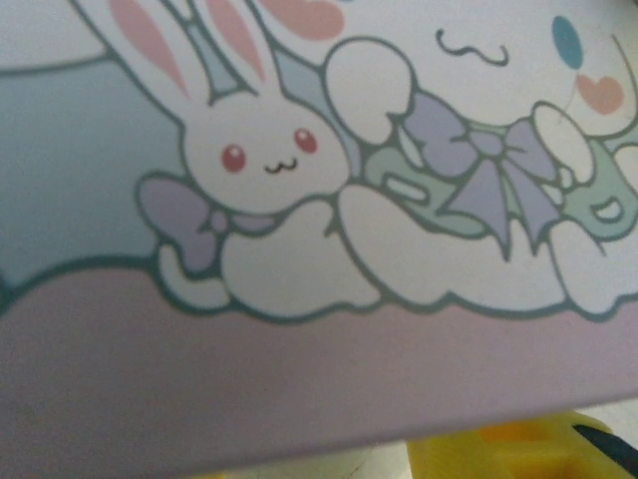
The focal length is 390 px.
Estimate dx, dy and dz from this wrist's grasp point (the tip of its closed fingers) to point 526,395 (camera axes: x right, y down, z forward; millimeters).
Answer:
(20, -20, -55)

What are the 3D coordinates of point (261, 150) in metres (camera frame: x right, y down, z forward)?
(-0.004, -0.008, 0.032)

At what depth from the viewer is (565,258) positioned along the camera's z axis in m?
0.042

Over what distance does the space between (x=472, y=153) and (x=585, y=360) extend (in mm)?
25

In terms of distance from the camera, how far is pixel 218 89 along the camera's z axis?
0.032 m

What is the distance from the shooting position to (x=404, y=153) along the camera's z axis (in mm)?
38

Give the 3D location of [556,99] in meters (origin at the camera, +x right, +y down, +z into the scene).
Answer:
(0.031, -0.018, 0.049)

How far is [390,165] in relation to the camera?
37mm

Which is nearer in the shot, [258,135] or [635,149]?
[258,135]

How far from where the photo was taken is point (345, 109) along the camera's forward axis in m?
0.036

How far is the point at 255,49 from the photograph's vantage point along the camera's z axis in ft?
0.112

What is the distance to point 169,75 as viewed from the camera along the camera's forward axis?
1.22 inches

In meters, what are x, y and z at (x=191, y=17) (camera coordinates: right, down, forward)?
(-0.010, -0.019, 0.032)

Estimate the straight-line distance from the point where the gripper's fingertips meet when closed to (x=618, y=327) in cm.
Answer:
6.5

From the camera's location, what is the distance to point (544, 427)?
0.063 metres

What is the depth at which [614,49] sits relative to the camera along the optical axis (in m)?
0.057

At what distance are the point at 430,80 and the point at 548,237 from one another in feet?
0.069

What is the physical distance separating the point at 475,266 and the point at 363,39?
0.025 metres

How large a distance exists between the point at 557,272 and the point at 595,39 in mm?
38

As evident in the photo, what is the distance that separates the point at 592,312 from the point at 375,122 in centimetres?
3.1
